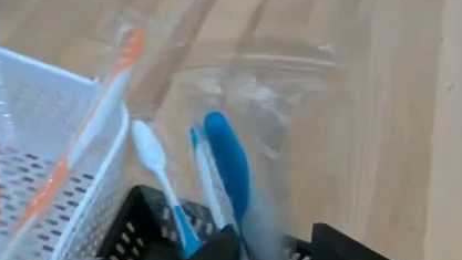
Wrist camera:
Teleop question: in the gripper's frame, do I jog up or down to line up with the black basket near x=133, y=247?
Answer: Down
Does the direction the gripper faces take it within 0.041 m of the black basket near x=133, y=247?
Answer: No
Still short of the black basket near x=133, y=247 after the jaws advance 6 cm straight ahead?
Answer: Yes
